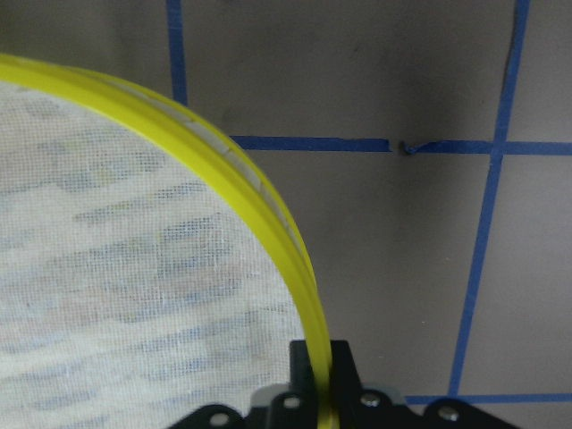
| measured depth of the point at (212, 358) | 17 cm |
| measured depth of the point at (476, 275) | 33 cm |
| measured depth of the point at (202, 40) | 27 cm |
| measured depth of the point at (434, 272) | 33 cm |
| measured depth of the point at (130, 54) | 27 cm |
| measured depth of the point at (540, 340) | 35 cm |
